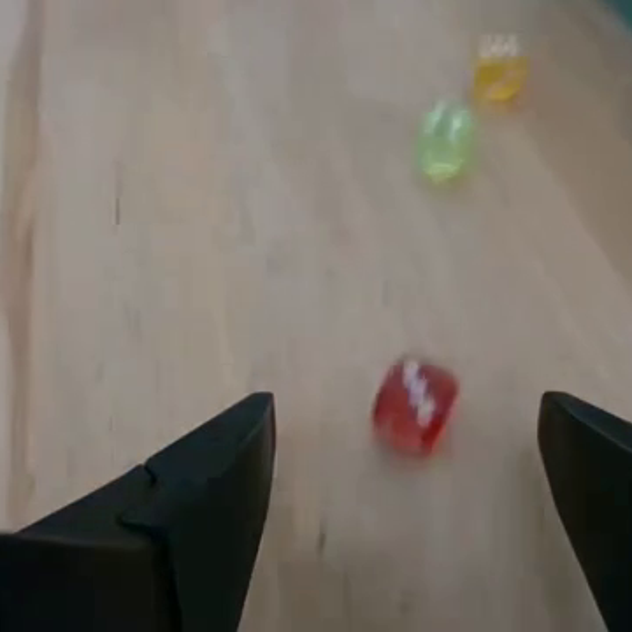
The small red die at pixel 415,397 lies roughly 1.1 centimeters from the fingertips.
